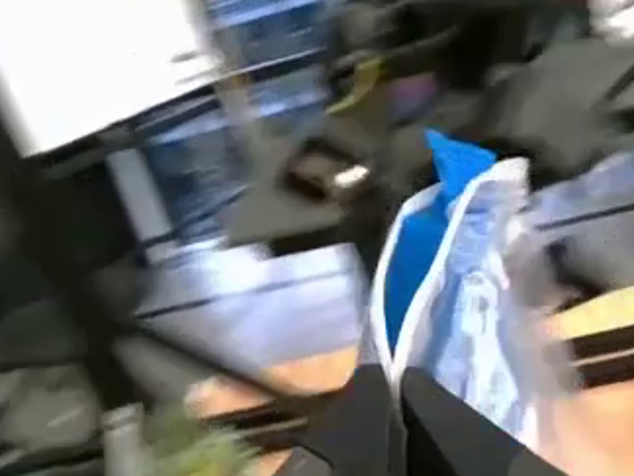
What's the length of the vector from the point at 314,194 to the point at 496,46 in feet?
roughly 0.4 feet
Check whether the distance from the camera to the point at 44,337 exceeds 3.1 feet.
Yes
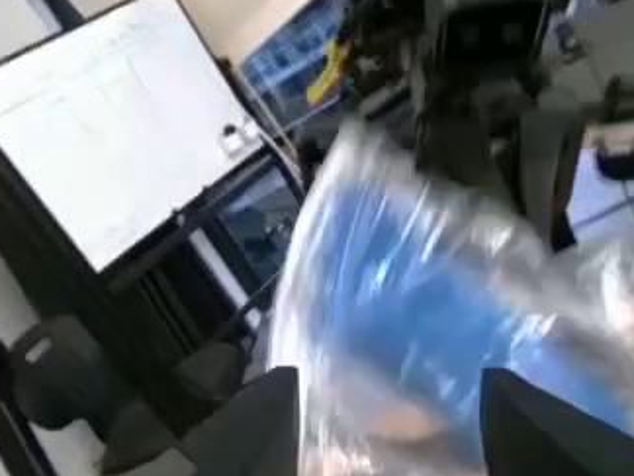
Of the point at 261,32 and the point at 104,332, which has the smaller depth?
Closer: the point at 104,332
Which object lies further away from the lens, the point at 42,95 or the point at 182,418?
Looks like the point at 42,95.
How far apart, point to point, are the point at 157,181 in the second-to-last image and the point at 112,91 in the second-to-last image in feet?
It comes to 1.9 feet.
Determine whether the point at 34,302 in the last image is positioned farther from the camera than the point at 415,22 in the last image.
Yes
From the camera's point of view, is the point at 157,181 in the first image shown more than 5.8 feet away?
Yes
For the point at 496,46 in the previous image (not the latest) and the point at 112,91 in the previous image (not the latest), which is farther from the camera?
The point at 112,91 in the previous image (not the latest), by depth.
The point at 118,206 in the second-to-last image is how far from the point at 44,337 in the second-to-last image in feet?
Around 5.3 feet.
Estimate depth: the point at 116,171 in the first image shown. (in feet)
Depth: 10.7 feet.
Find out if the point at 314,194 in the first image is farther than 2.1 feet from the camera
No
